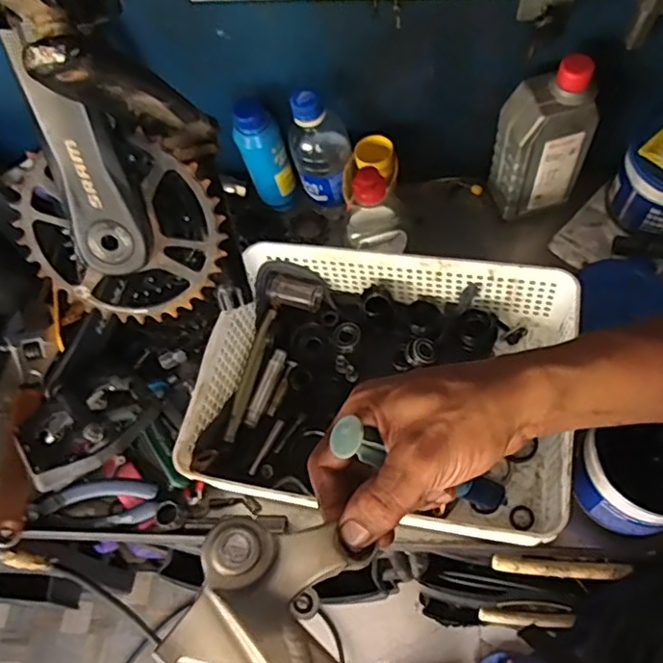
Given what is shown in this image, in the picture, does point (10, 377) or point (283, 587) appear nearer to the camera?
point (283, 587)

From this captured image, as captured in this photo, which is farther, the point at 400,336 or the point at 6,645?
the point at 6,645

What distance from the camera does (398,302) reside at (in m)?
0.64

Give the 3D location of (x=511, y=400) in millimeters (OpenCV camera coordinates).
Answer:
(94, 36, 307)

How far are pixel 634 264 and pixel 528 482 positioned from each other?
257mm

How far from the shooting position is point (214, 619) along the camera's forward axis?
0.29m

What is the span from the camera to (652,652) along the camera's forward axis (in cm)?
39.0

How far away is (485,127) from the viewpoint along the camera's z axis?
643 millimetres

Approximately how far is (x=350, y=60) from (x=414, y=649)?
1.13 m

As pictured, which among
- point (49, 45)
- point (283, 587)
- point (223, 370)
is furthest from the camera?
point (223, 370)

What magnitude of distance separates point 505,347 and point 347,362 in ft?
0.53

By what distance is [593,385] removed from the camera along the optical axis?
32.1 centimetres

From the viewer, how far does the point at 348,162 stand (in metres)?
0.63

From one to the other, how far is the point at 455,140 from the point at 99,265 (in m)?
0.43

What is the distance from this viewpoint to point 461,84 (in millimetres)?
593

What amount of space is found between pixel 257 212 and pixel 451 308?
0.853ft

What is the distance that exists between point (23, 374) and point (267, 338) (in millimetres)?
249

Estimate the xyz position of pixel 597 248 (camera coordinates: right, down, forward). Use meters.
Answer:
(0.290, -0.090, 0.642)

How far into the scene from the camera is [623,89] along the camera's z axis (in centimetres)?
58.1

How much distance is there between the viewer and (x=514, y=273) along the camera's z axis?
0.56 m

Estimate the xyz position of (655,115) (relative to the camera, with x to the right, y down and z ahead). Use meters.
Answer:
(0.338, -0.224, 0.612)

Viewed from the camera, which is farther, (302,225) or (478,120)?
(302,225)

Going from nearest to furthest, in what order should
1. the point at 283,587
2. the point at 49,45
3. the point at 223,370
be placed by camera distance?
1. the point at 49,45
2. the point at 283,587
3. the point at 223,370
